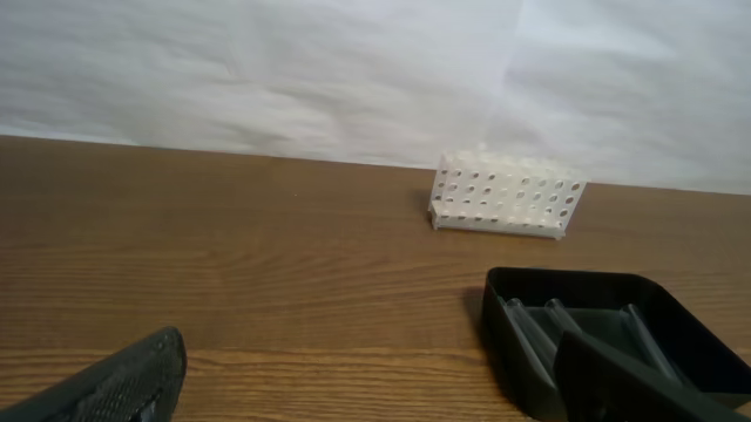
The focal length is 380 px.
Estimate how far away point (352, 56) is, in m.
0.55
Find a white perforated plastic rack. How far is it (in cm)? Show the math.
Location: (501, 194)
Edge pixels: (433, 188), (577, 200)
Size in the image = sqrt((577 - 433)^2 + (200 - 188)^2) = 144 px
Actual size: about 19.1 cm
Depth = focal length * actual size / size in the image = 380 * 19.1 / 144 = 50.4 cm
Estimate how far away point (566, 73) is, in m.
0.59
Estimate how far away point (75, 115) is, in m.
0.56
